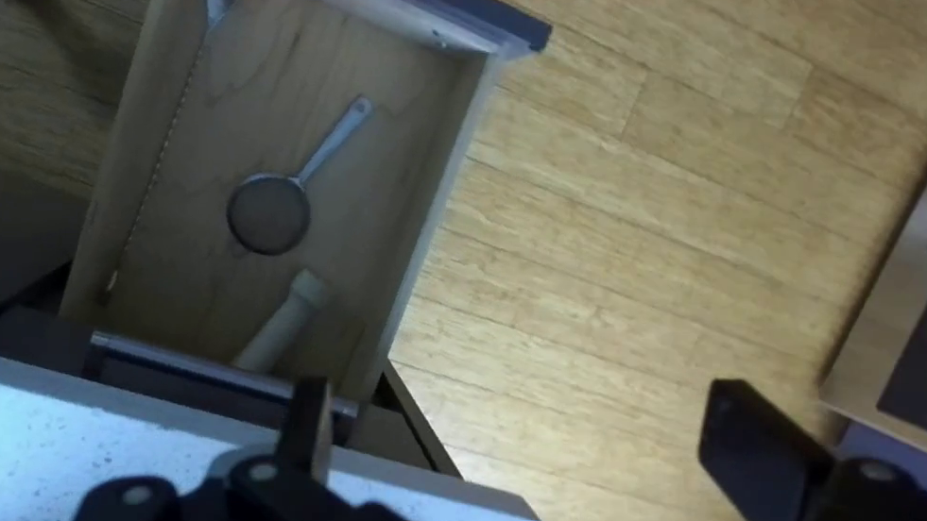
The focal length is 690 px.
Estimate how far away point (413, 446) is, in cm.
56.1
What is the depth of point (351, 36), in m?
0.645
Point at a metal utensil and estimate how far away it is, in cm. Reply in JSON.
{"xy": [268, 211], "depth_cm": 66.5}
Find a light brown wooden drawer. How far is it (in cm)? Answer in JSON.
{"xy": [306, 51], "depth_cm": 64.0}
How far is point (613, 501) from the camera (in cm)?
176.5
